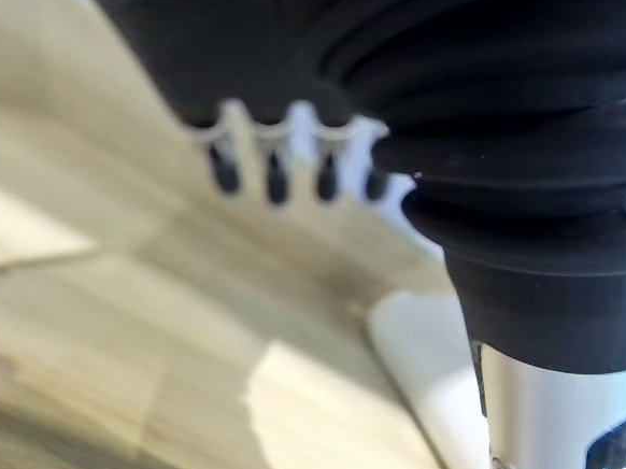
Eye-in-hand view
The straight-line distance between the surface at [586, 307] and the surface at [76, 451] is 0.16 m.
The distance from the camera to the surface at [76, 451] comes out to 0.11 m.
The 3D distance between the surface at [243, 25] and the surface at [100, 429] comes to 0.14 m.
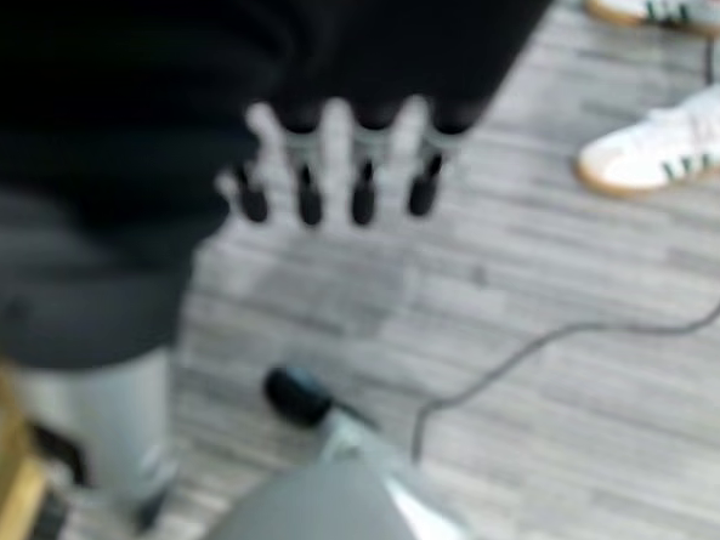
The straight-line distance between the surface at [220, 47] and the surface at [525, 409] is 0.60 m.
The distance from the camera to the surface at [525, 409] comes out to 0.56 m.
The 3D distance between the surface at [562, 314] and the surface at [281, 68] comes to 0.63 m.
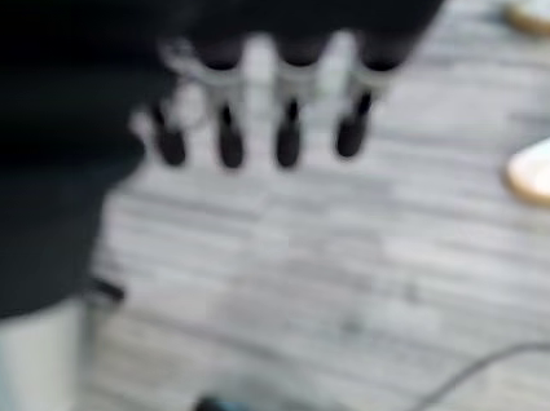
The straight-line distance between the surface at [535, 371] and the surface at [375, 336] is 0.22 m.
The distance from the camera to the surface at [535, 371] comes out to 0.56 m.
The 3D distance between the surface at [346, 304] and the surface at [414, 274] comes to 0.12 m.
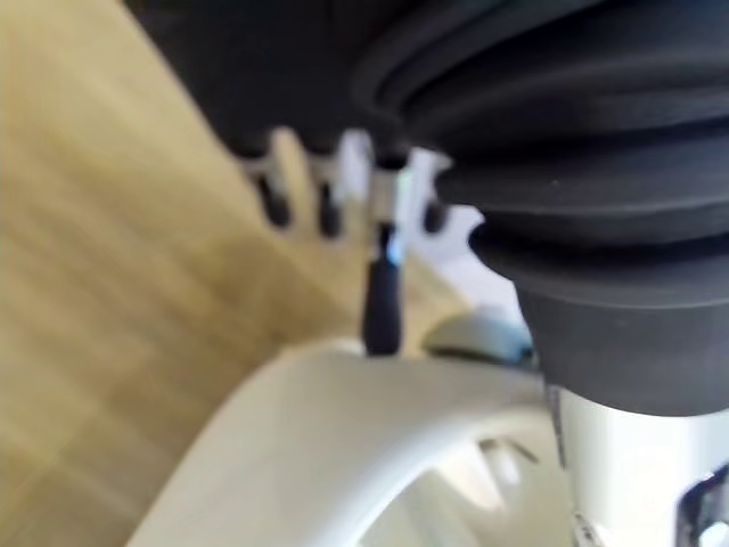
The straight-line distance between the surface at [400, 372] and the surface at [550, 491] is 0.11 m.
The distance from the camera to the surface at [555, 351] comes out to 0.08 m.
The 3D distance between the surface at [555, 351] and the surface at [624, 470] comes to 0.04 m.
